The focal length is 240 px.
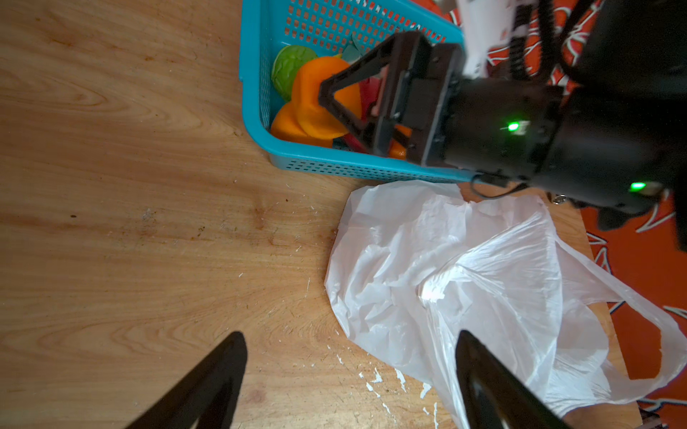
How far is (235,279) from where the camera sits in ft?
0.83

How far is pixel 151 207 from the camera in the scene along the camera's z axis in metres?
0.24

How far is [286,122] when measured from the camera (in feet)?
0.83

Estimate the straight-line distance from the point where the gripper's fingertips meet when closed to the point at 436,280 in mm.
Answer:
135

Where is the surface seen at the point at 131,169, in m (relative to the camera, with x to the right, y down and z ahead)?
(-0.218, -0.035, 0.241)

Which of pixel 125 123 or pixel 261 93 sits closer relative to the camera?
pixel 261 93

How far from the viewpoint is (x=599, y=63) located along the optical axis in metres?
0.11

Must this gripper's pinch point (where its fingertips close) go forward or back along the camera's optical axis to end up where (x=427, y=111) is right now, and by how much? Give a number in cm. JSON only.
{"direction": "forward", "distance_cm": 4.9}

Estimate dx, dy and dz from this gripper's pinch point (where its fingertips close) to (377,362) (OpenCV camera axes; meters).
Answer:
(0.036, 0.126, 0.199)

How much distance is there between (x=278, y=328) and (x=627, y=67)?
305 millimetres

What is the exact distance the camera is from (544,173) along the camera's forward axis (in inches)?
5.40

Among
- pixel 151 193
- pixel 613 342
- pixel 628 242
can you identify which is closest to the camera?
pixel 151 193

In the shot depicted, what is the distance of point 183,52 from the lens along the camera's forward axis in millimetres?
296

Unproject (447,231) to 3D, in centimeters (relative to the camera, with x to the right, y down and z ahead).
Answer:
(9.5, 2.3, 23.2)

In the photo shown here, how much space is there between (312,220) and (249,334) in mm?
134

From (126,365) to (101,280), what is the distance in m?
0.07

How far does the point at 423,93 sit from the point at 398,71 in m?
0.02

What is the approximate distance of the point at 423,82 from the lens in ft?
0.47

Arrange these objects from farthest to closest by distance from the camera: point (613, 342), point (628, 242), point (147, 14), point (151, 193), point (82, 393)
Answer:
point (628, 242)
point (613, 342)
point (147, 14)
point (151, 193)
point (82, 393)

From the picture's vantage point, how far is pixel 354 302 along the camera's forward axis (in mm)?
257

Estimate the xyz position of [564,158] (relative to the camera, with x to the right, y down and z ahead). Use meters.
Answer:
(0.116, -0.024, 0.129)

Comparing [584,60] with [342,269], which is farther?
[342,269]

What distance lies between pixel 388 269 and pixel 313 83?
0.18 meters

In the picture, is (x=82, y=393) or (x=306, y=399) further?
(x=306, y=399)

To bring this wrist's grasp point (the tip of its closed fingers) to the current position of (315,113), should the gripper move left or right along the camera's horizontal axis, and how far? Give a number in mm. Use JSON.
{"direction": "left", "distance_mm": 31}

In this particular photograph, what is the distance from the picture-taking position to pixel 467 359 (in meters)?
0.09
